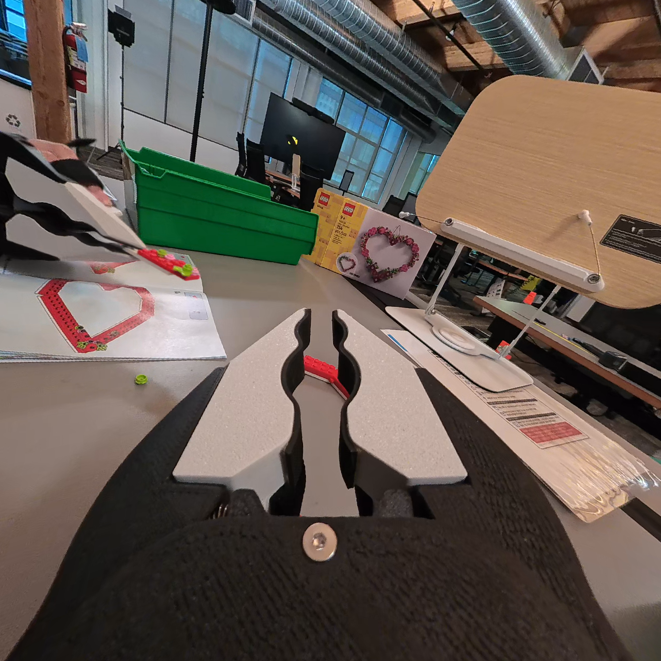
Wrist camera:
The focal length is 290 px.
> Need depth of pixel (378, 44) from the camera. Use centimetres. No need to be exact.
446 centimetres
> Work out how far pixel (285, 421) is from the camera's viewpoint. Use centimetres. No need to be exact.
8 centimetres
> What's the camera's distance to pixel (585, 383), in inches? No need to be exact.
55 inches
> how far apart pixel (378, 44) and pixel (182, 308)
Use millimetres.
5936 millimetres
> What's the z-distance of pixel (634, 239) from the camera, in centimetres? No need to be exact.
37 centimetres
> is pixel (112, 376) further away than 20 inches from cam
No
